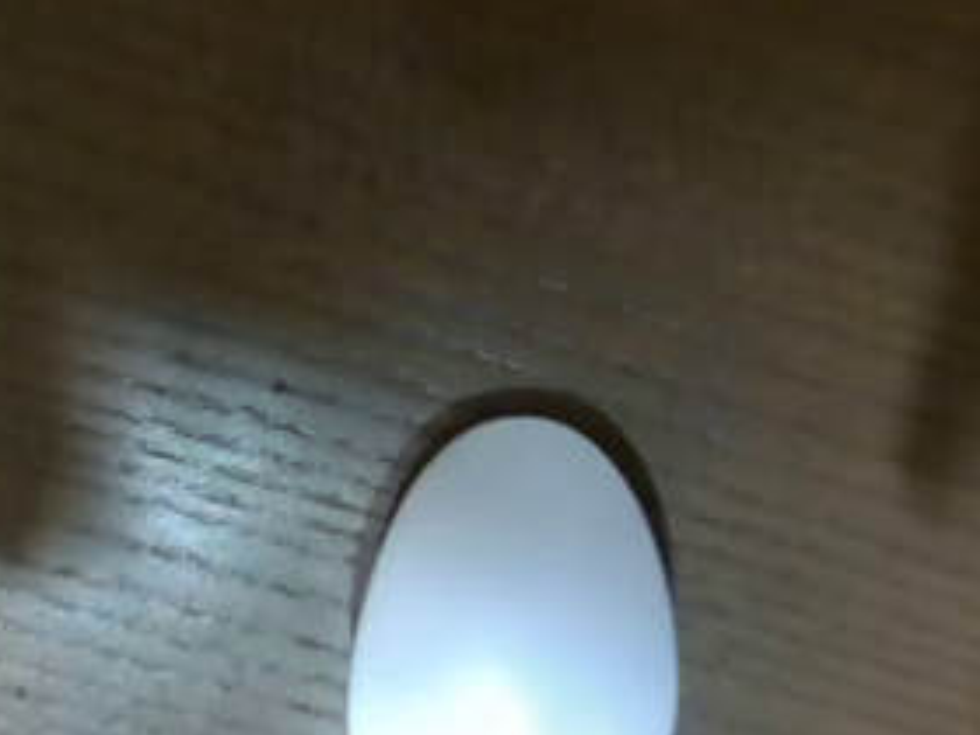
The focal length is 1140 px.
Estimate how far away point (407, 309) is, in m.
0.106
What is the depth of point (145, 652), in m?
0.122
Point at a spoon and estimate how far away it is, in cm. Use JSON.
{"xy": [512, 715], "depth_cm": 11.5}
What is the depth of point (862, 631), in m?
0.120
